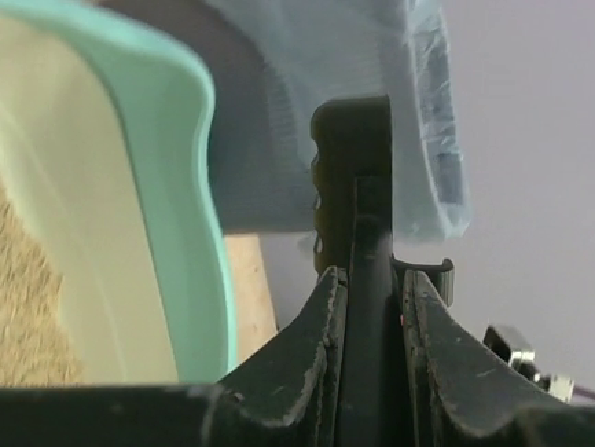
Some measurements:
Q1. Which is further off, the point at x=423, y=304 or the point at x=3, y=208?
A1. The point at x=3, y=208

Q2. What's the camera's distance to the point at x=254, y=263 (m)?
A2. 0.819 m

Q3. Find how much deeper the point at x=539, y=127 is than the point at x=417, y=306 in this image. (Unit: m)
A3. 0.632 m

